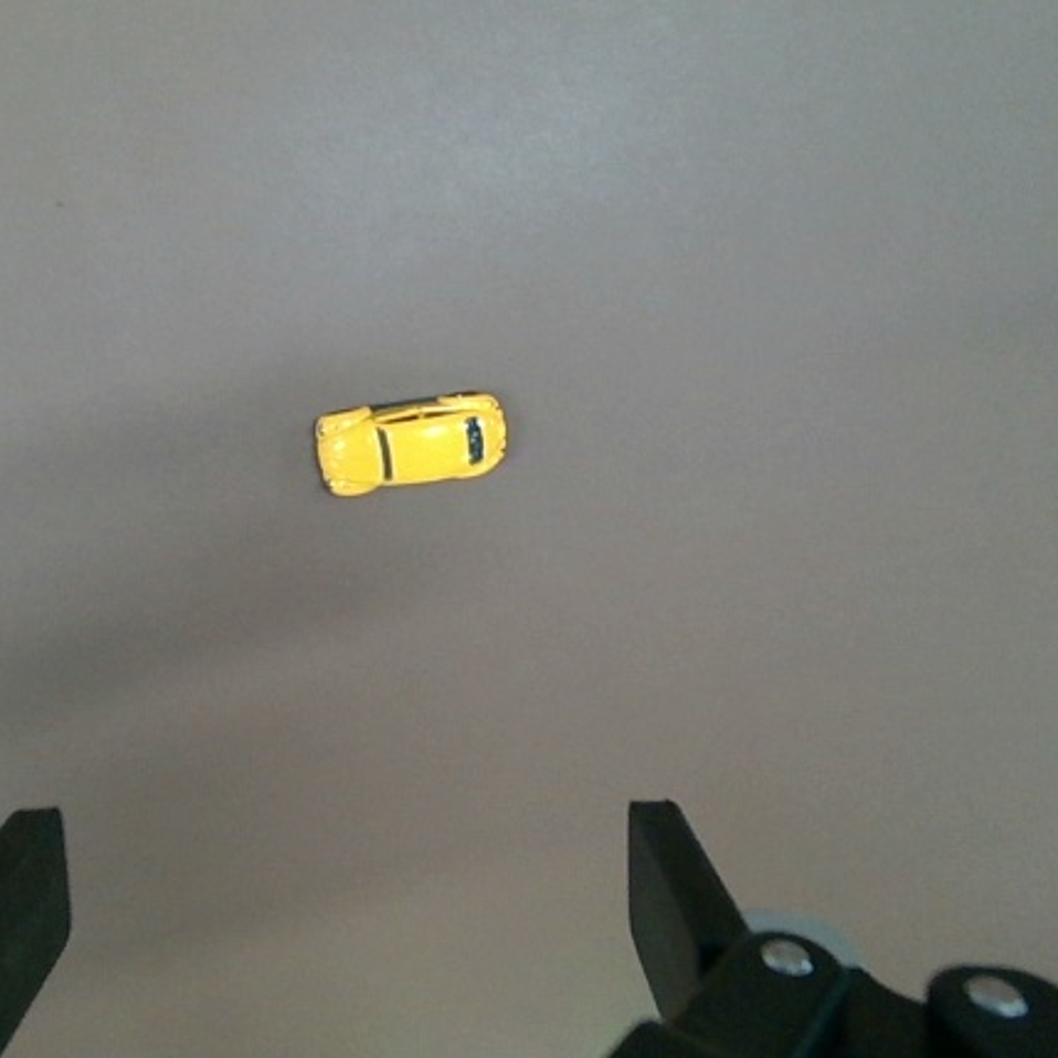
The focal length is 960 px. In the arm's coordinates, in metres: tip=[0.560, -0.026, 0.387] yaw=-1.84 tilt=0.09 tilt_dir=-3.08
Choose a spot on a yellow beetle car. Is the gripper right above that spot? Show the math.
Yellow beetle car: at (435, 440)
Spot straight below the gripper: (368, 439)
Error right in the picture ≈ 0.037 m
Error up in the picture ≈ 0.000 m
Picture right, in the arm's axes = (cos(yaw), sin(yaw)) = (cos(-1.84), sin(-1.84)) = (-0.266, -0.964)
Picture up, in the arm's axes = (-sin(yaw), cos(yaw)) = (0.964, -0.266)
Move = error right × picture right + error up × picture up = 0.037 × (-0.266, -0.964) + 0.000 × (0.964, -0.266) = (-0.010, -0.036) m
Target = tip + move = (0.560, -0.026) + (-0.010, -0.036) = (0.550, -0.062) m
Distance to move = √((-0.010)² + (-0.036)²) = 0.037 m
Lined up (within 0.02 m)? 0.037 ≥ 0.02, so no
